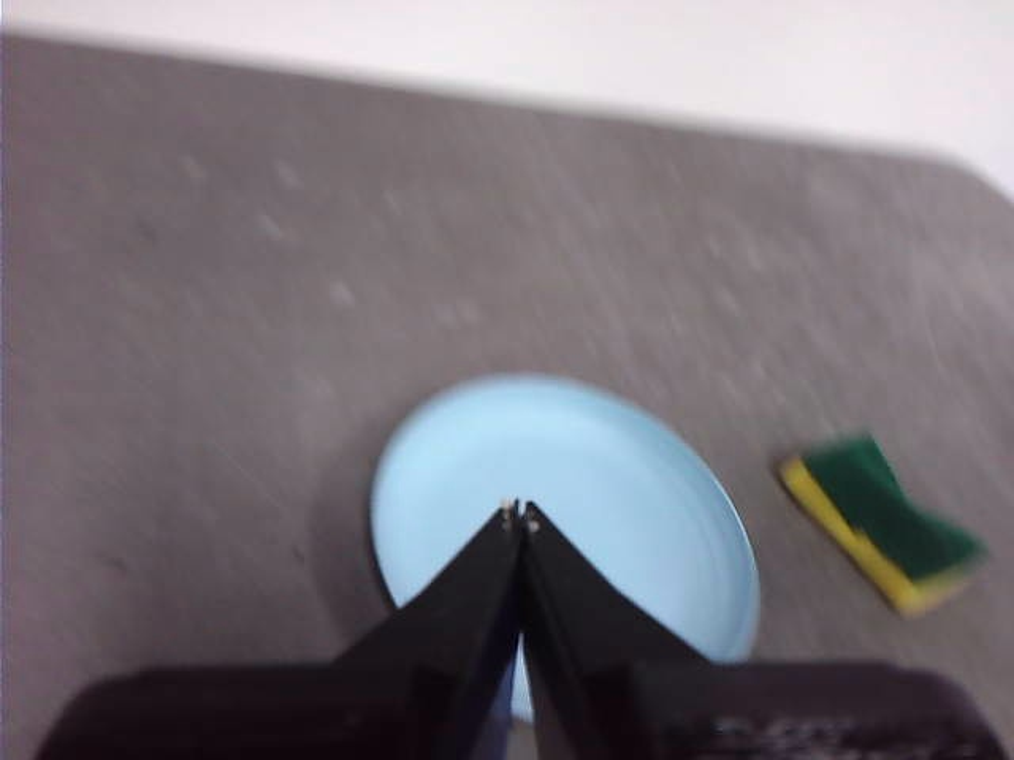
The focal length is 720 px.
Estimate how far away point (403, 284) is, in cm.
50.1
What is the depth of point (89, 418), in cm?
35.7
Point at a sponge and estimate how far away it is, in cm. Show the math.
Pixel: (881, 523)
Opposite edges: (843, 551), (904, 491)
Size in pixels = sqrt((904 - 843)**2 + (551 - 491)**2) = 86 px
Actual size ~ 5.3 cm
Depth = focal length * actual size / size in pixels = 720 * 5.3 / 86 = 44.4 cm
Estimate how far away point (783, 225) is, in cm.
74.0
